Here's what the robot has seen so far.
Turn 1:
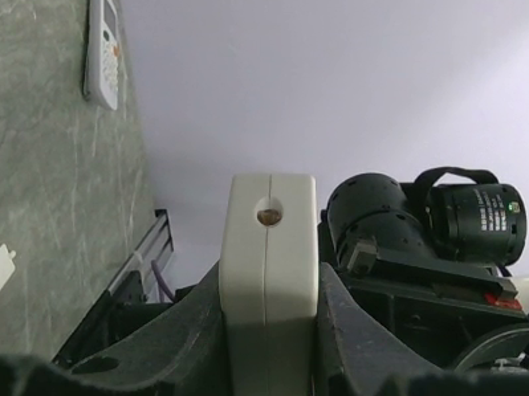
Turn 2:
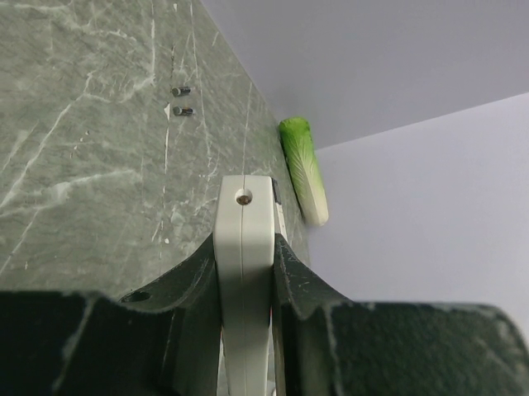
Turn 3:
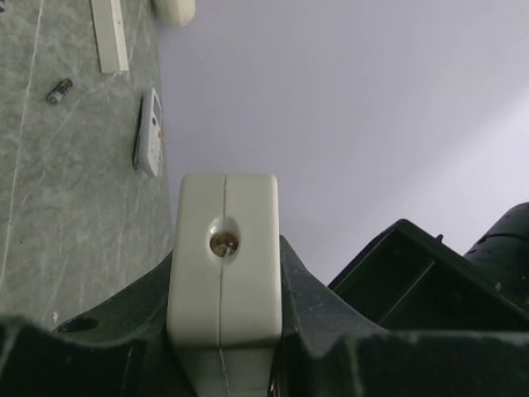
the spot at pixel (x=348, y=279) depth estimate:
19.0 centimeters
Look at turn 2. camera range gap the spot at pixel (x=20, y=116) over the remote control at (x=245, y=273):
10.5 centimeters
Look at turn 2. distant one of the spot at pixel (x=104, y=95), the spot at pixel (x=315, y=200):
The spot at pixel (x=315, y=200)
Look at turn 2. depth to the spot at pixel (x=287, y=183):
84.3 centimeters
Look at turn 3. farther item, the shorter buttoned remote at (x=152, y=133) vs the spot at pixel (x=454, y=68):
The spot at pixel (x=454, y=68)
